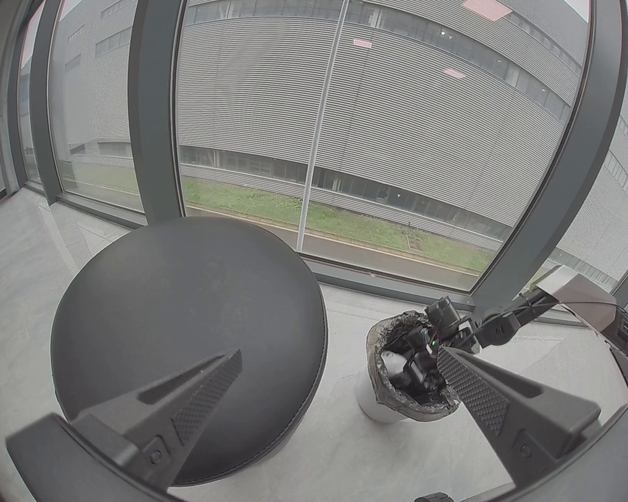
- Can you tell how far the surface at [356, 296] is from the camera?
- 801 mm
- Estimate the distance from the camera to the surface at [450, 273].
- 808 mm
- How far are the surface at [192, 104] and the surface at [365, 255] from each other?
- 871 mm
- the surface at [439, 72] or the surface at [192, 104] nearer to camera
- The surface at [439, 72]
